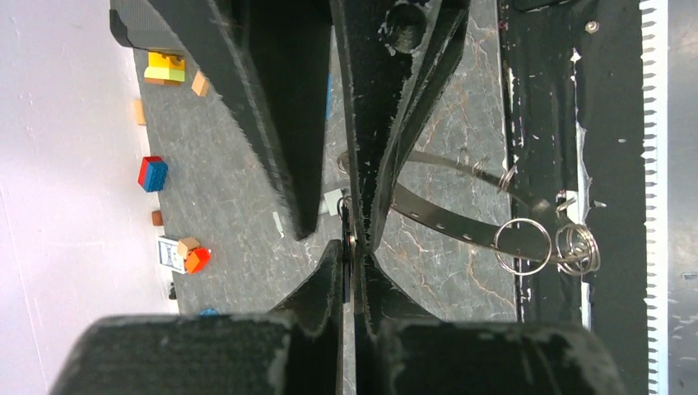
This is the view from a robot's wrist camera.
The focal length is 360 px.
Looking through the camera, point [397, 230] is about 47.1 cm away.
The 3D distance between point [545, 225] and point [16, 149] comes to 81.3 cm.
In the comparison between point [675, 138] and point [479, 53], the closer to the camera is point [675, 138].
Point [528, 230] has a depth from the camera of 38.7 cm.
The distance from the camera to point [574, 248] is 36.4 cm.
